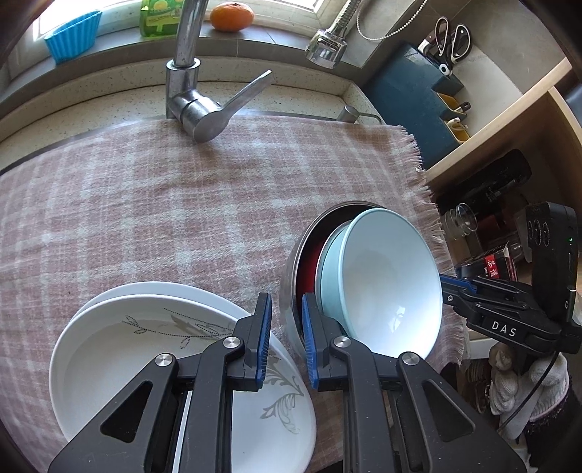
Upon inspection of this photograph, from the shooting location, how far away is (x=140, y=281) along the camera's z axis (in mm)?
149

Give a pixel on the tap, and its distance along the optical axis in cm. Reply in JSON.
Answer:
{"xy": [189, 102], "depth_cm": 17.7}

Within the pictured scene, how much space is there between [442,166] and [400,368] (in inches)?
13.54

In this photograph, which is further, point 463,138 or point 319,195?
point 463,138

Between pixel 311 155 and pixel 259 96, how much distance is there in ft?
0.56

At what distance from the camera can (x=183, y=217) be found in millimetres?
182

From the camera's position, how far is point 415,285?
0.490 feet

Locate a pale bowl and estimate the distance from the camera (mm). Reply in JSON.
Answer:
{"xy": [386, 284], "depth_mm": 149}

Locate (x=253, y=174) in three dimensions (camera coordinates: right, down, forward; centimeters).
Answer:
(-3.5, -7.0, 22.3)

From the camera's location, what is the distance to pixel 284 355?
12.0cm

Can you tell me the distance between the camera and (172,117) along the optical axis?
0.21 metres

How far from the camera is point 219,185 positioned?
20.5 cm

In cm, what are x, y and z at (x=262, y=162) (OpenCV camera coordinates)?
(-2.7, -8.7, 23.2)

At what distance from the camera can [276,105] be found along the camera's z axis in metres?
0.33

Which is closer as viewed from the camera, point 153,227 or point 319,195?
point 153,227

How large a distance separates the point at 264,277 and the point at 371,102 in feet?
1.48

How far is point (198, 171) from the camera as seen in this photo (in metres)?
0.20

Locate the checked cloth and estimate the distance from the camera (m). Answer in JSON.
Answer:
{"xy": [164, 204], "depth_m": 0.178}

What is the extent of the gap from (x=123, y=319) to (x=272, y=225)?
0.15 metres

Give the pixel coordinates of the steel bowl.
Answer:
(289, 277)

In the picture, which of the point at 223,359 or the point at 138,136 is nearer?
the point at 223,359
